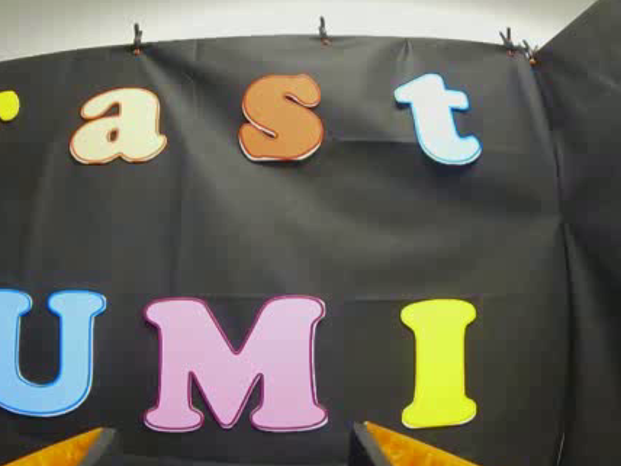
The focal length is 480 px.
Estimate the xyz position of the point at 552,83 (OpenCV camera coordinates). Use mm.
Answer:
(667, -451, 1108)

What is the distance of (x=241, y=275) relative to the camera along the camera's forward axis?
0.90 meters

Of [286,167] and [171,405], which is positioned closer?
[171,405]

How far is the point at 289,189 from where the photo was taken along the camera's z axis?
98.2 centimetres

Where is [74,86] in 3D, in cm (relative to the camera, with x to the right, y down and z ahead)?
(-58.7, -43.4, 104.8)

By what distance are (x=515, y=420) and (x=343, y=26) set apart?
1227 mm

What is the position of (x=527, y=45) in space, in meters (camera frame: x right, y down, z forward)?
(0.684, -0.641, 1.241)

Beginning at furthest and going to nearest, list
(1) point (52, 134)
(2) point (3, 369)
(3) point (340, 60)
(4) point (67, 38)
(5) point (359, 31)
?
(4) point (67, 38) → (5) point (359, 31) → (3) point (340, 60) → (1) point (52, 134) → (2) point (3, 369)

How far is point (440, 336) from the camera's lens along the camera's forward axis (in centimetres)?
88.7

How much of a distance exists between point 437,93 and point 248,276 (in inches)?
27.41

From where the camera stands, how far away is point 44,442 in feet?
2.37

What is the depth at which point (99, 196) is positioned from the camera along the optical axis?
935 mm

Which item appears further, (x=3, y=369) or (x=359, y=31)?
(x=359, y=31)

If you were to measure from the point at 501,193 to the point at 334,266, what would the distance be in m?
0.44

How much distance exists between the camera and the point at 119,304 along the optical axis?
2.795 feet

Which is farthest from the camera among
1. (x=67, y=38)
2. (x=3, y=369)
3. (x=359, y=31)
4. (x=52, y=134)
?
(x=67, y=38)

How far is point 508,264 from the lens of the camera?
95.5 cm

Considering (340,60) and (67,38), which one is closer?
(340,60)

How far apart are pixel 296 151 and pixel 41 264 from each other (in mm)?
612

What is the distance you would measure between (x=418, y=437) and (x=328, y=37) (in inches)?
43.87

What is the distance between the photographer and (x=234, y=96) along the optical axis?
1.07 m

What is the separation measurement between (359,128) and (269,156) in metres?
0.22

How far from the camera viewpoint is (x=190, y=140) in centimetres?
101.0
